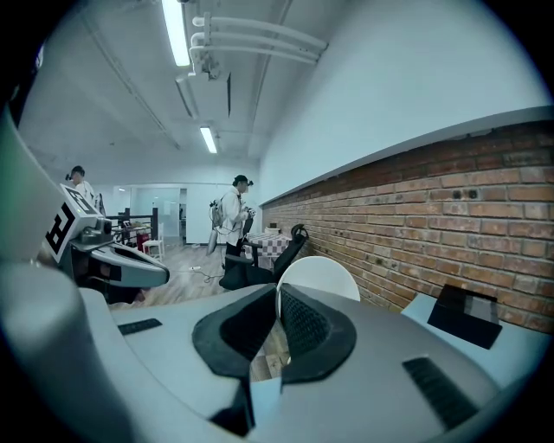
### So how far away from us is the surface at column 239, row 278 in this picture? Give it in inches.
45.4 in

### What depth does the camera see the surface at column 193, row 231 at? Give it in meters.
3.937 m

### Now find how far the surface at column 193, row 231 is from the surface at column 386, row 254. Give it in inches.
190.2 in

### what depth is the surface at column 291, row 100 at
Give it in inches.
62.4 in

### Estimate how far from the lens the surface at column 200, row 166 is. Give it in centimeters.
393.9 cm

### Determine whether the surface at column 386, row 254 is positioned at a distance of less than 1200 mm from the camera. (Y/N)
Y

